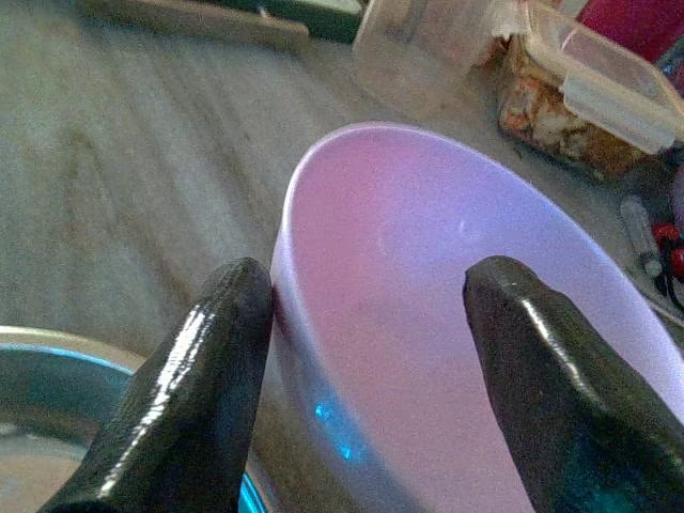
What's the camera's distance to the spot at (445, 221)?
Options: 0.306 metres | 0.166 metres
0.166 metres
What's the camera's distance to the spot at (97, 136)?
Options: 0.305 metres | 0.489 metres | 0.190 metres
0.190 metres
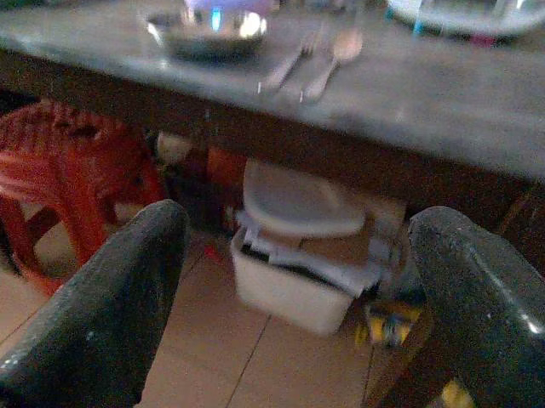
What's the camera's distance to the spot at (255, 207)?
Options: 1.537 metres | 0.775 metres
0.775 metres
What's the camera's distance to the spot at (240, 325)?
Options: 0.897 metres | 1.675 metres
0.897 metres
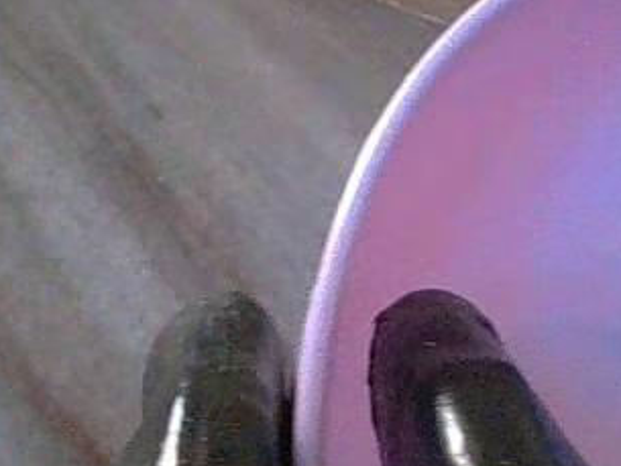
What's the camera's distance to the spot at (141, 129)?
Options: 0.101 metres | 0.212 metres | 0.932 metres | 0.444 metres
0.212 metres
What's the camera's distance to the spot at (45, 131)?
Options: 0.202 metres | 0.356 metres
0.202 metres
